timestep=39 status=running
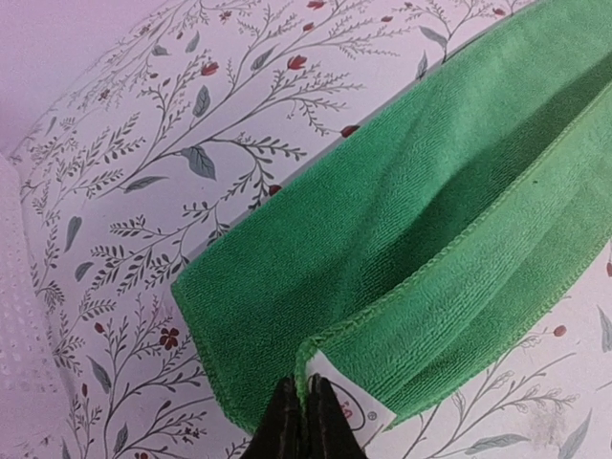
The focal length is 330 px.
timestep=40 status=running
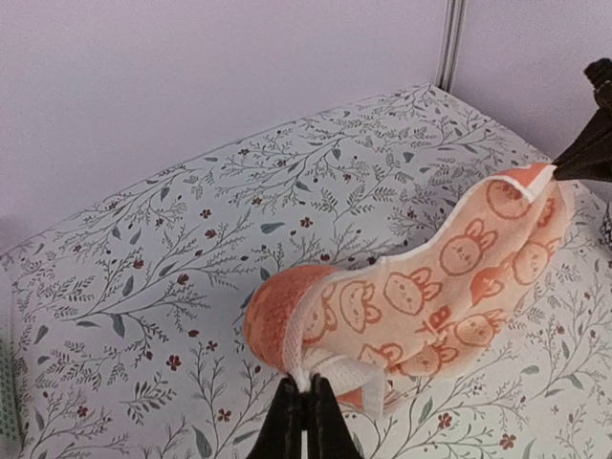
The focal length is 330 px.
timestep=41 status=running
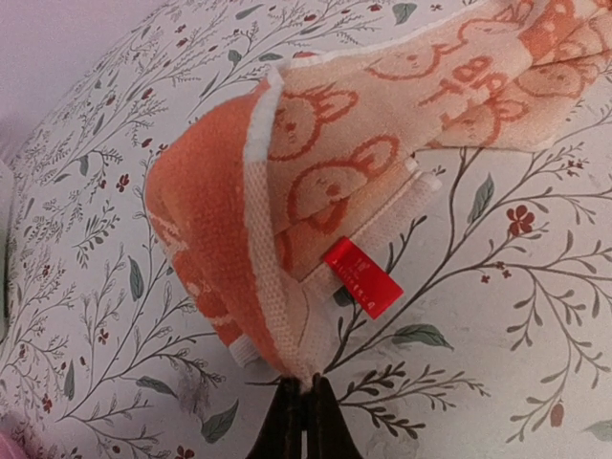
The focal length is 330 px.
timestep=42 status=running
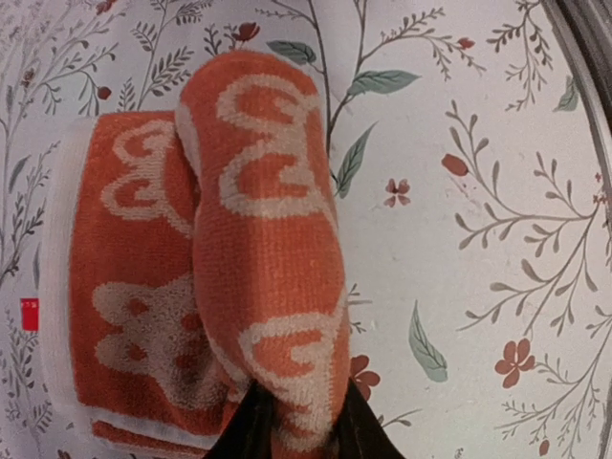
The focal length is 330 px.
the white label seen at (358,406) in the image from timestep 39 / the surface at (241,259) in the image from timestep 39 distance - 0.100 m
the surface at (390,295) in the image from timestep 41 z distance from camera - 0.112 m
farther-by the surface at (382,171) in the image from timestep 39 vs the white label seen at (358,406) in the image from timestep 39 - 0.074 m
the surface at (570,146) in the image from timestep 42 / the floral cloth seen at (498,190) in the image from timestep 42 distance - 0.047 m
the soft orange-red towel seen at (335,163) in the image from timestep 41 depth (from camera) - 0.158 m
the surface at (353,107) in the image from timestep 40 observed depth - 0.623 m
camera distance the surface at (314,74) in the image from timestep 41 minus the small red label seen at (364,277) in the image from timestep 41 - 0.058 m
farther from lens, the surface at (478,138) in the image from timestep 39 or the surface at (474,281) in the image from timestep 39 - the surface at (478,138) in the image from timestep 39
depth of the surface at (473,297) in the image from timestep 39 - 0.133 m
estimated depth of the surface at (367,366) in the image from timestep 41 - 0.133 m
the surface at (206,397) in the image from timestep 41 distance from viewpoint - 0.152 m
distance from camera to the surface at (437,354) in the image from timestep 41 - 0.124 m
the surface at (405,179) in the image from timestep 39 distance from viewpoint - 0.159 m
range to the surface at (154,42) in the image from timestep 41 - 0.332 m
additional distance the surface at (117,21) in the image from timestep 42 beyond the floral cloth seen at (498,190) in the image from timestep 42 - 0.037 m
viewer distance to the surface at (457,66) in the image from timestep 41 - 0.145 m
